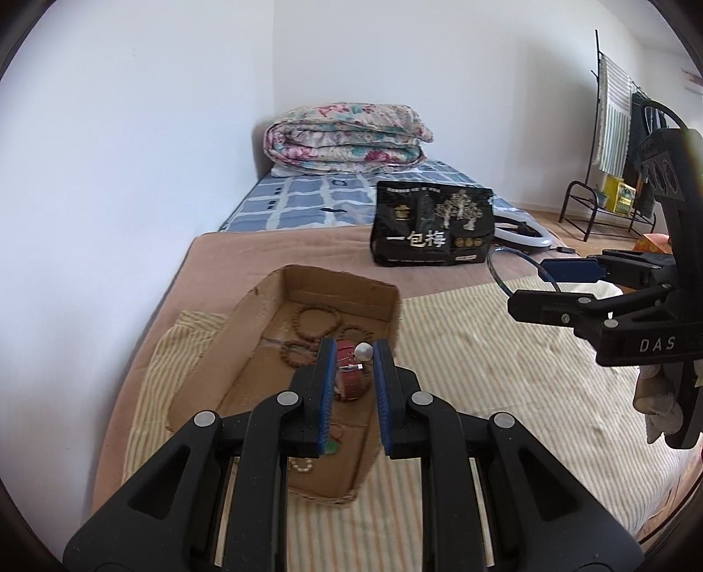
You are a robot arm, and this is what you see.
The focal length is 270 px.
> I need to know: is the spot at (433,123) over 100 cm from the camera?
Yes.
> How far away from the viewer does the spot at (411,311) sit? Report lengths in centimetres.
Approx. 38.9 cm.
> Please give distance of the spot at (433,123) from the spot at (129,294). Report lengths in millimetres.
Approx. 1747 mm.
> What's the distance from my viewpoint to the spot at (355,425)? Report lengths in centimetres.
Approx. 23.9 cm.
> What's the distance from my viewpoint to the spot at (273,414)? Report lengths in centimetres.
Approx. 6.9 cm.
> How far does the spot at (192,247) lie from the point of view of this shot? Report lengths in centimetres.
Approx. 51.0 cm.
